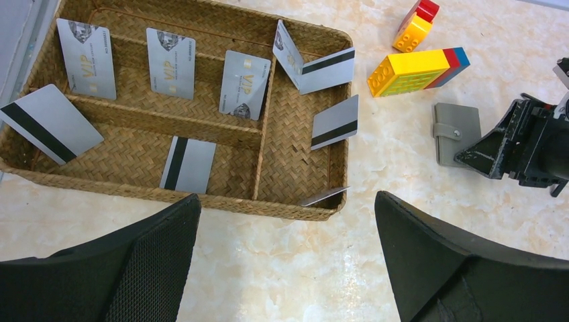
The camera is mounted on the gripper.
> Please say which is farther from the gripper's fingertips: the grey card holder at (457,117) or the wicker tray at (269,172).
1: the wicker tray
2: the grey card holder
2
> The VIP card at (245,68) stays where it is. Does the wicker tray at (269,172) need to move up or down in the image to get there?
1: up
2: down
1
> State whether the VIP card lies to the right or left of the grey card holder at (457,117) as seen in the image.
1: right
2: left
2
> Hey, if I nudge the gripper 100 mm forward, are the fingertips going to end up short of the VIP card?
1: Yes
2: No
1
